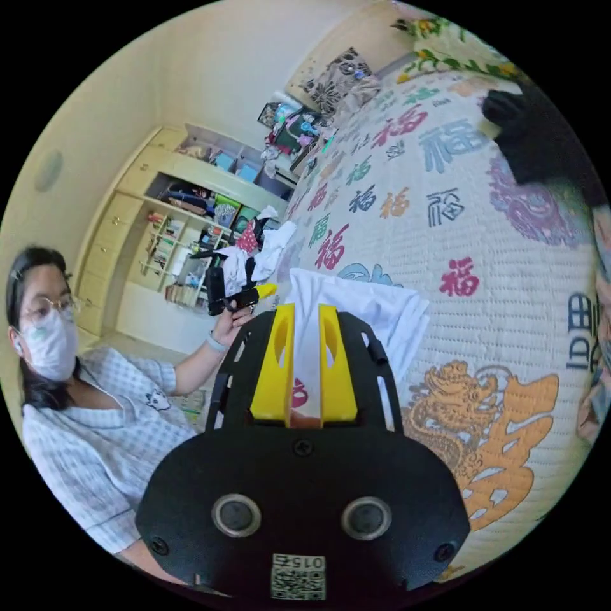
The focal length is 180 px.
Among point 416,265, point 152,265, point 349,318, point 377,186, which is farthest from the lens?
point 152,265

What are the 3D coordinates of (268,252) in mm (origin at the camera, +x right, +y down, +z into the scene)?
(-130, -213, 621)

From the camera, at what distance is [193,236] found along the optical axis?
1996 millimetres

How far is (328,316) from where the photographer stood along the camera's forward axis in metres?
0.11

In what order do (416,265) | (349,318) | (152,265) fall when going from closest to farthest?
(349,318) < (416,265) < (152,265)

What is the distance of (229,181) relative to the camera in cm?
171.1

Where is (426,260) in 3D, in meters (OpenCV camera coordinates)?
(0.130, -0.054, 0.161)

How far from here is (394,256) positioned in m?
0.20

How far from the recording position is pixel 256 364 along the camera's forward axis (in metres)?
0.08

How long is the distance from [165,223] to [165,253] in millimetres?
414

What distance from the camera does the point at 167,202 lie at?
4.972ft

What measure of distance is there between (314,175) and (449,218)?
719 mm

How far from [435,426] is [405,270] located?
0.528ft

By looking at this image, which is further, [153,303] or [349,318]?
[153,303]

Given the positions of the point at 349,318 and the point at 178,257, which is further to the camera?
the point at 178,257

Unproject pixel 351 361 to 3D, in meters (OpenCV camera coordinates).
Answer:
(0.021, 0.023, 0.078)

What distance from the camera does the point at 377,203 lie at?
25.1cm

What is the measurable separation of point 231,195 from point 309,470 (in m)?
2.40

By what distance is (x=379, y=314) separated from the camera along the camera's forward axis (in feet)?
0.59

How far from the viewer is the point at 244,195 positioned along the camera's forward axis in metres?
1.84

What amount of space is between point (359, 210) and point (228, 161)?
2496 mm

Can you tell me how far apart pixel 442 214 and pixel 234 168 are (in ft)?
8.86

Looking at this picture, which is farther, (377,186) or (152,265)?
(152,265)
